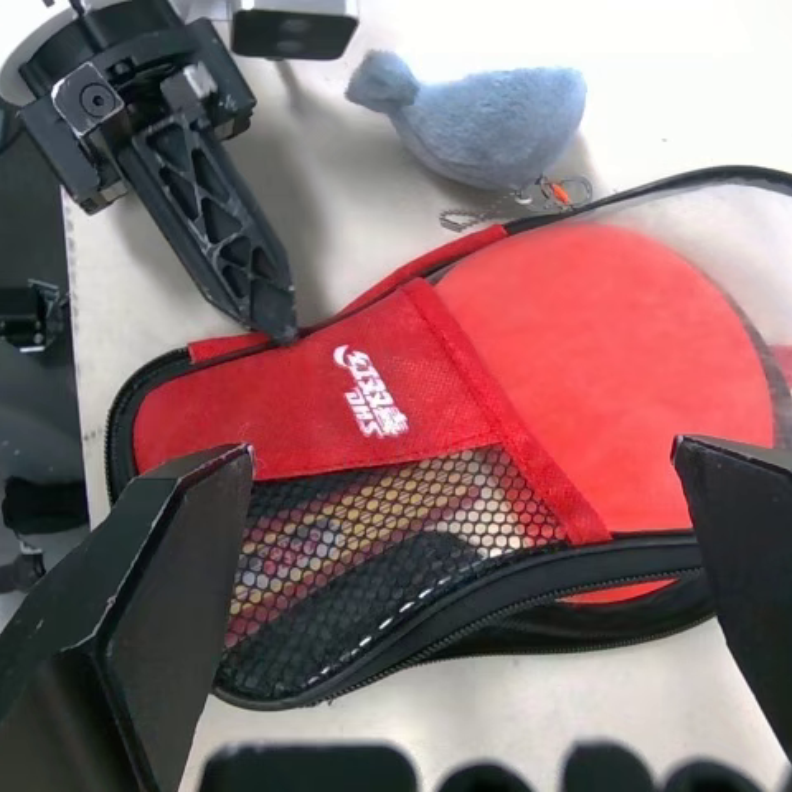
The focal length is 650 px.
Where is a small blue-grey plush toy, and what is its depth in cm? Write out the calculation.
Pixel: (480, 116)
Edge pixels: (457, 181), (467, 74)
Size in the image = sqrt((467 - 457)^2 + (181 - 74)^2) = 107 px
Real size: about 4.1 cm
Depth = focal length * real size / size in the image = 650 * 4.1 / 107 = 24.9 cm
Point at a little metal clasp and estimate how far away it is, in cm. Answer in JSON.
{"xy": [558, 193], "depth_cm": 28.7}
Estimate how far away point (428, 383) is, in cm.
21.2
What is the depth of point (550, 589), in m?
0.178
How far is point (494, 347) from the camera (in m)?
0.225
